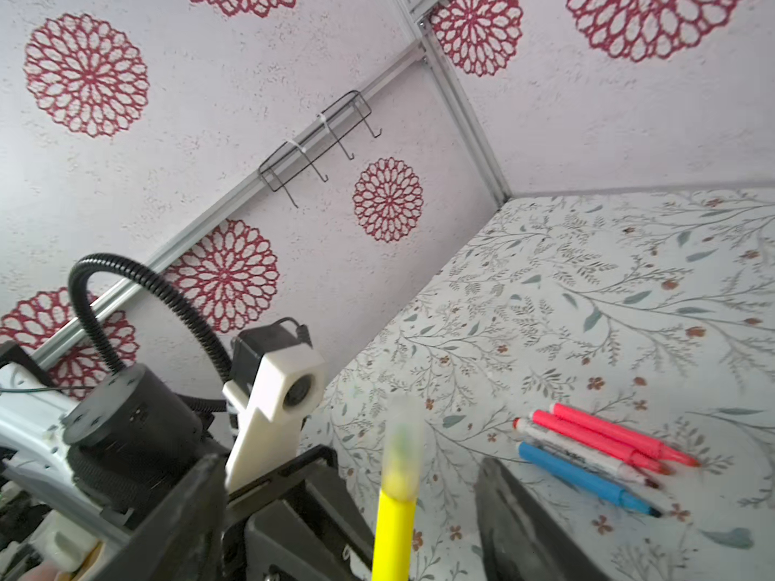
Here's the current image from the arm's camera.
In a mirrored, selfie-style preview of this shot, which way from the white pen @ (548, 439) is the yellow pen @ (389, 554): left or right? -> Right
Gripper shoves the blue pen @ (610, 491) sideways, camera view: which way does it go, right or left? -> Right
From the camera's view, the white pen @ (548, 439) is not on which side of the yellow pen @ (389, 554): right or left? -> Left
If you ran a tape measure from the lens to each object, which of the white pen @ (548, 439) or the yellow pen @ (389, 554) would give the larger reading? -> The white pen
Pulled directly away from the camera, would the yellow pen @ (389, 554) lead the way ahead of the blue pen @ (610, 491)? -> No
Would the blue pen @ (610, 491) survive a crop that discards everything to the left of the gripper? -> Yes
